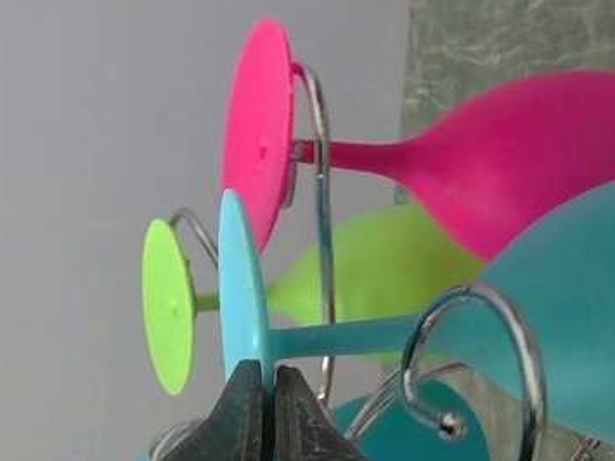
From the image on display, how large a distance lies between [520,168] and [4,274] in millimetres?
449

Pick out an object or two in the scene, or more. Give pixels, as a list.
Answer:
- green glass (368,271)
- pink glass (558,151)

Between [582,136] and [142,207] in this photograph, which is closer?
[582,136]

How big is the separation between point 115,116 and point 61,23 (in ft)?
0.273

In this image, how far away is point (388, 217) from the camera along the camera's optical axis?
332 millimetres

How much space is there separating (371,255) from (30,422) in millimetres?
387

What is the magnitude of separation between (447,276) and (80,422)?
15.71 inches

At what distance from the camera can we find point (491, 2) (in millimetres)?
624

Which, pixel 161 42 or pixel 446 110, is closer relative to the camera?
pixel 161 42

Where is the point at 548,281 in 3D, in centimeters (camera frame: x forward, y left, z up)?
(15.5, -5.4, -1.2)

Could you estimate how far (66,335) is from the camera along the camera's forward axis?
56.5 cm

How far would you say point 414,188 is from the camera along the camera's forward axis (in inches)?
9.26

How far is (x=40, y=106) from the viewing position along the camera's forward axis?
1.803ft

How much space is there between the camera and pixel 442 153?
0.232 metres

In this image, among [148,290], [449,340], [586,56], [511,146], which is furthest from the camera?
[586,56]

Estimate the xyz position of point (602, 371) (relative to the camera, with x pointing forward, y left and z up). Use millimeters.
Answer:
(147, -64, -31)

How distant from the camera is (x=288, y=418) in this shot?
105 mm

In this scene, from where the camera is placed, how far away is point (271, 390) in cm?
12.3
